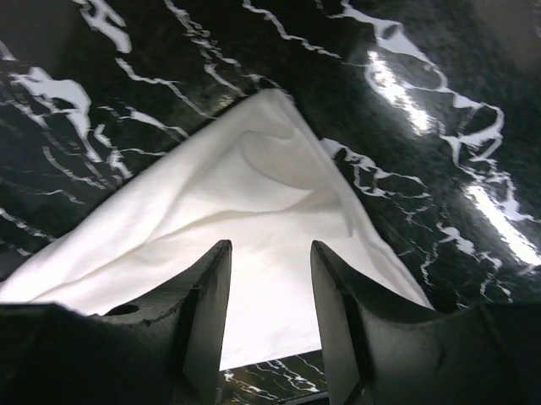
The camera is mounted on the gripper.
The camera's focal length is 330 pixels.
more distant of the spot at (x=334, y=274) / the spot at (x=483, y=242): the spot at (x=483, y=242)
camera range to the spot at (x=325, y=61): 147 millimetres
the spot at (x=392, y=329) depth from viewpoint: 50 millimetres
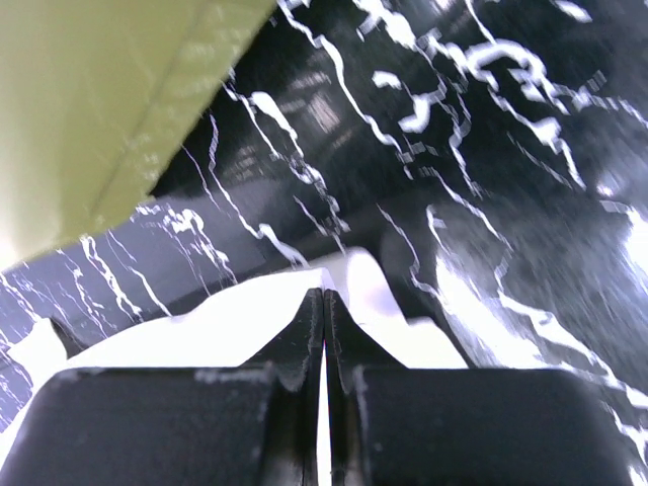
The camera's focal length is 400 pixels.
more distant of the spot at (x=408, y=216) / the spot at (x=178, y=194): the spot at (x=178, y=194)
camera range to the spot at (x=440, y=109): 164 millimetres
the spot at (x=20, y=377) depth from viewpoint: 577 millimetres
